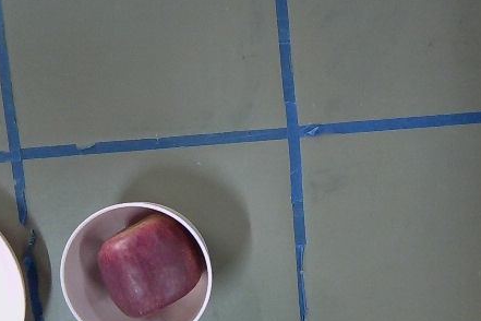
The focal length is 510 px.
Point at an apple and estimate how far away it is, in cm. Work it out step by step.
Location: (153, 266)
Edge pixels: (107, 291), (193, 239)
Size in pixels = √((193 − 107)² + (291 − 239)²) = 100 px
True size ≈ 7.5 cm
Distance = focal length × true size ÷ size in pixels = 510 × 7.5 ÷ 100 = 38.2 cm
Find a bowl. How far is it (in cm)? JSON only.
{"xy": [77, 294], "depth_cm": 40.6}
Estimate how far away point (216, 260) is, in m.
0.452
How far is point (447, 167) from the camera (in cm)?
44.2
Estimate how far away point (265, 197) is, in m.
0.445
